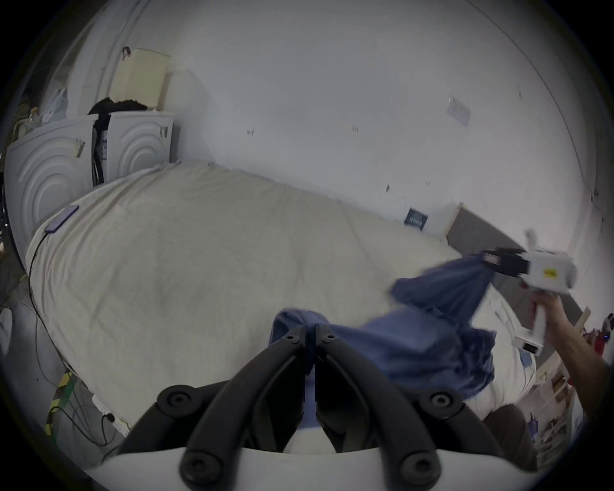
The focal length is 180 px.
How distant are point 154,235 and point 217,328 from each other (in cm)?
29.0

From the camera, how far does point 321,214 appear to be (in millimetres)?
743

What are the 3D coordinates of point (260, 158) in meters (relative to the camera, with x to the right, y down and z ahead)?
(-0.310, -0.585, 1.098)

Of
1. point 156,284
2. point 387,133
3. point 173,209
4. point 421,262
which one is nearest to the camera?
point 156,284

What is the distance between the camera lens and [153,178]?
1.889ft

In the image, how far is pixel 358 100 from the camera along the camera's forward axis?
86.3 cm

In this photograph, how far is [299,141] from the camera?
1031 mm

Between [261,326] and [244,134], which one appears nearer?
[261,326]

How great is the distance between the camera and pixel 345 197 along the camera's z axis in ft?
3.882

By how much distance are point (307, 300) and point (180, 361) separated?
0.239m

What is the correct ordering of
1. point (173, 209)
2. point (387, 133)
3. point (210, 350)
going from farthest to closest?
1. point (387, 133)
2. point (173, 209)
3. point (210, 350)

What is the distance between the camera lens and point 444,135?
878 millimetres

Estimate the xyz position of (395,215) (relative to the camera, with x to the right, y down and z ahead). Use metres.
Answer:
(0.635, -0.220, 1.211)

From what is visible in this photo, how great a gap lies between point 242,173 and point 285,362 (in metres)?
1.095

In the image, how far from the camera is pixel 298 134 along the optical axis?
1.010 metres

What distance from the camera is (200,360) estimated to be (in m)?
0.183

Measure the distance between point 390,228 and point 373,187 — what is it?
1.214 feet

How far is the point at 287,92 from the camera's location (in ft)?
2.861

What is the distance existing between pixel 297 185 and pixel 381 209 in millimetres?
604

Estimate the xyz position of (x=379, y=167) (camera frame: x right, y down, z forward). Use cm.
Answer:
(47.4, -51.4, 106.6)

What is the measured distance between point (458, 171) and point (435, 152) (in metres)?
0.262

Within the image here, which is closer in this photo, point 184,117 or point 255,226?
point 255,226

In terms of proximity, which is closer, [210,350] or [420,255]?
[210,350]
